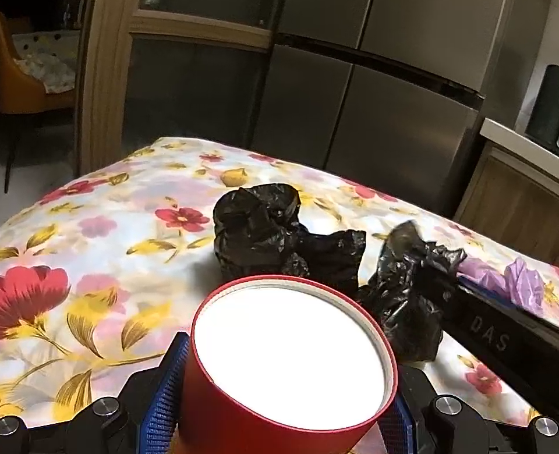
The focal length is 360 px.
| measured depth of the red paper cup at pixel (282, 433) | 60 mm |
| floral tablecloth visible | yes |
